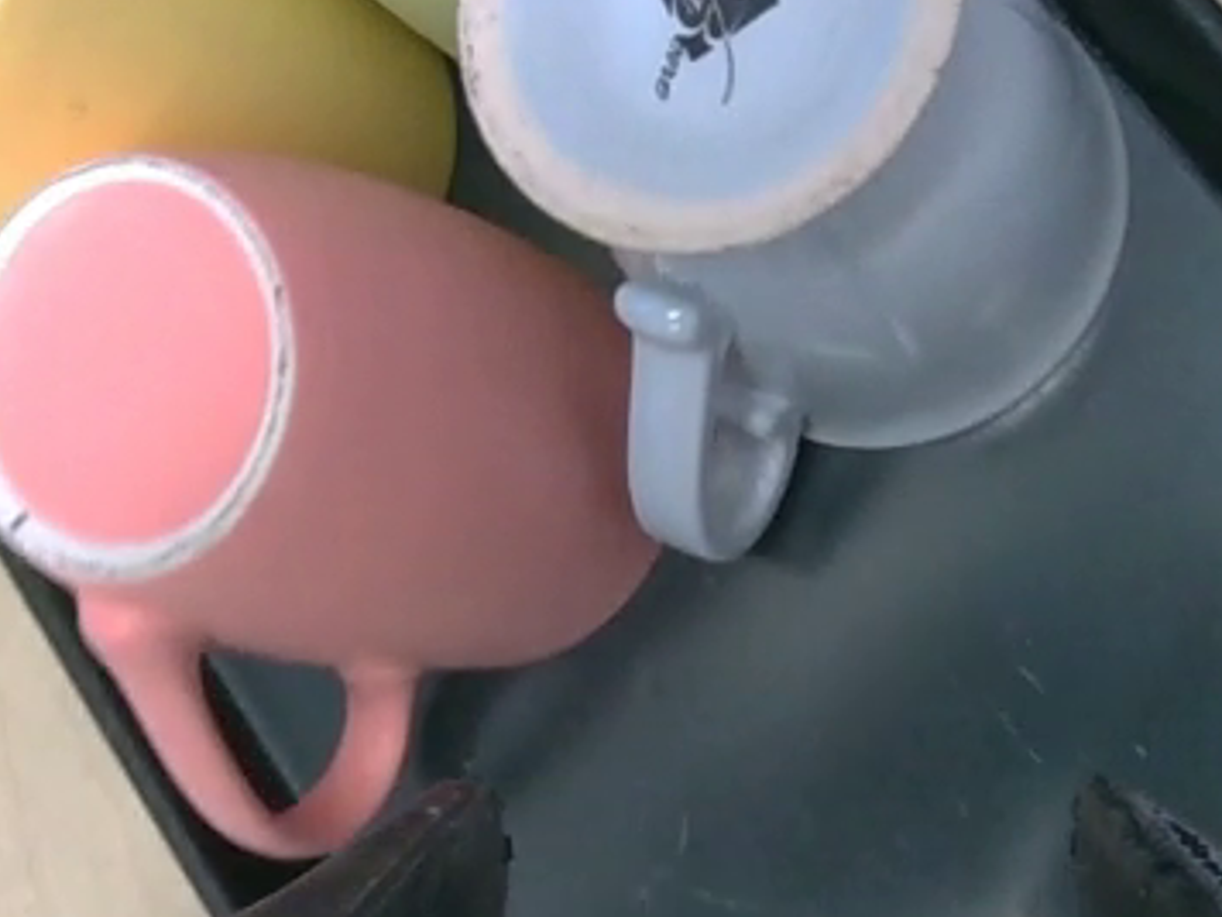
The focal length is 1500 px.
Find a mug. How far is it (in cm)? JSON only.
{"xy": [286, 379], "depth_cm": 19.1}
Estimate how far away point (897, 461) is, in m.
0.271
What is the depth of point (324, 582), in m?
0.213
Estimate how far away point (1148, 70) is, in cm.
25.1
